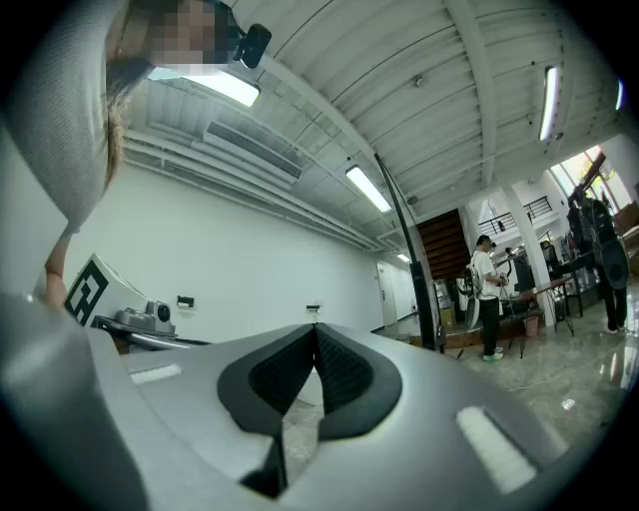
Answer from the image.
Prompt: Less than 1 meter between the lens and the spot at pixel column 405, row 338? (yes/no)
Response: no

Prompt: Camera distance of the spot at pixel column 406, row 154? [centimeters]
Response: ~157.2 centimeters

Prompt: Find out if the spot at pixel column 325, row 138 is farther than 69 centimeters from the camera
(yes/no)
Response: yes

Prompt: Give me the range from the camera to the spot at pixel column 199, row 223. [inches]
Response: ~55.6 inches

